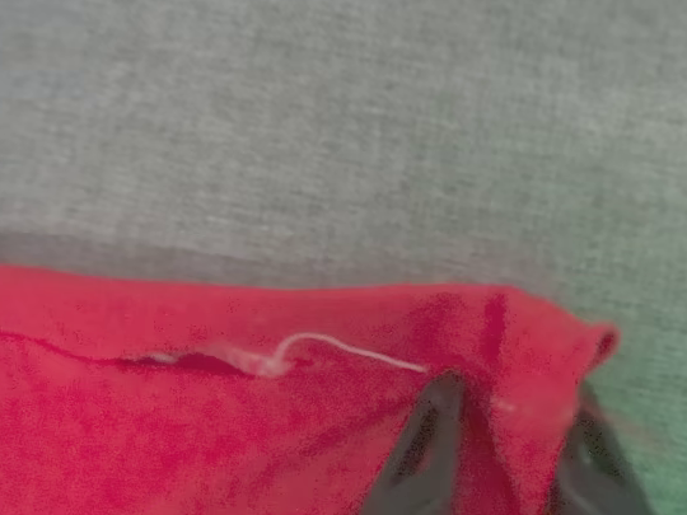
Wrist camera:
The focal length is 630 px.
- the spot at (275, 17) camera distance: 0.123 meters
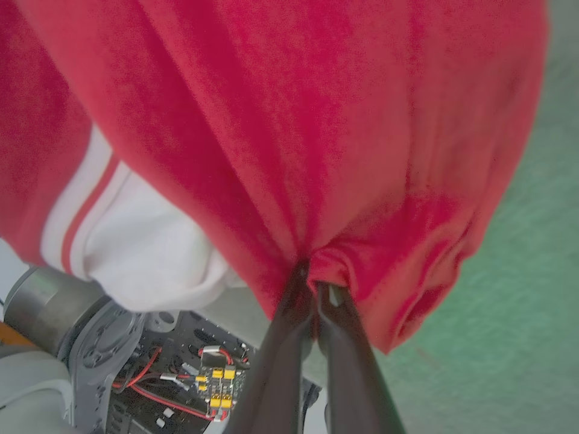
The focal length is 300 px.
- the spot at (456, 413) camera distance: 0.120 meters
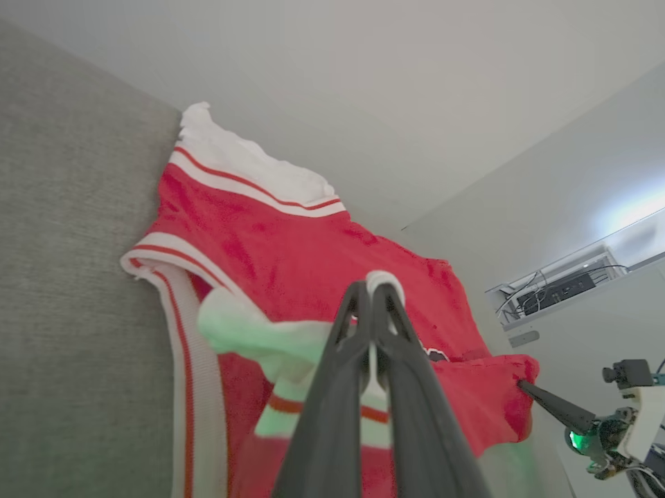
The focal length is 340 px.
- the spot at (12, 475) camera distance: 0.118 meters
